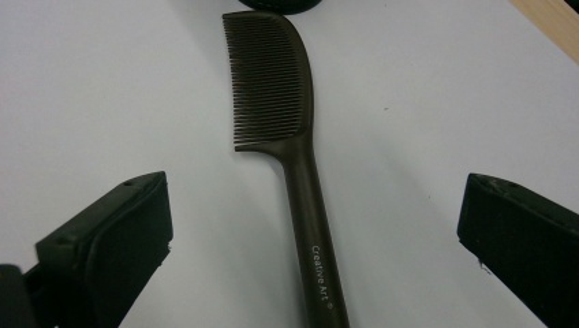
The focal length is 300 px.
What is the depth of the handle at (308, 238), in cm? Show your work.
True size ≈ 1.7 cm
Edge pixels: (296, 241), (329, 235)
Size in pixels = sqrt((329 - 296)^2 + (241 - 235)^2) = 34 px
Distance from the camera = focal length * true size / size in pixels = 300 * 1.7 / 34 = 15.0 cm
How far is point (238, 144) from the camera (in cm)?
17.5
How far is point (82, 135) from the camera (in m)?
0.168
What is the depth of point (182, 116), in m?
0.179
